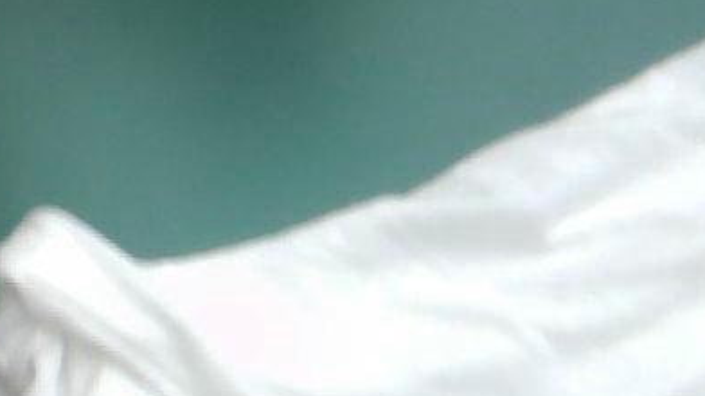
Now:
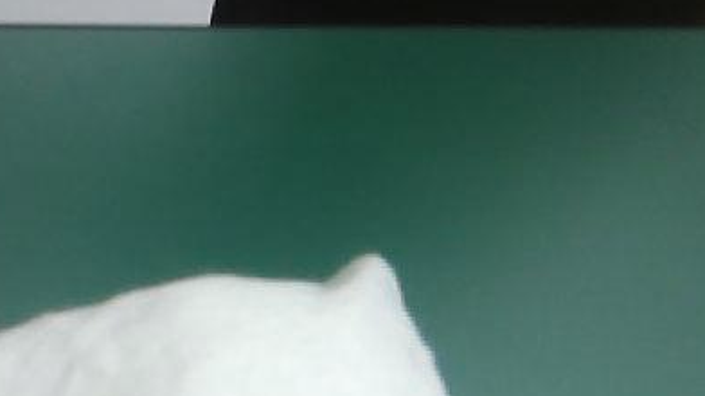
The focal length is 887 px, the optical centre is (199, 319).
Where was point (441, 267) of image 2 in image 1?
out of view
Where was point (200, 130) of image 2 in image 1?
out of view
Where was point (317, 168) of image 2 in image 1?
out of view
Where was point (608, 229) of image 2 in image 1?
out of view
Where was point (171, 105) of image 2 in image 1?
out of view
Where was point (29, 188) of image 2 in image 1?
out of view
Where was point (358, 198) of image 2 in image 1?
out of view
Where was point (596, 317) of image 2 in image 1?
out of view
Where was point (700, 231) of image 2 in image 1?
out of view
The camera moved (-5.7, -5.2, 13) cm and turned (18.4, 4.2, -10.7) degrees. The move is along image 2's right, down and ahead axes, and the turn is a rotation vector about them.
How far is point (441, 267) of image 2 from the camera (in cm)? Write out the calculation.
Match in image 1: out of view, so can't triangulate
Depth ≈ 28.5 cm
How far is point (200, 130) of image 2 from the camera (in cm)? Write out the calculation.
Match in image 1: out of view, so can't triangulate
Depth ≈ 29.8 cm
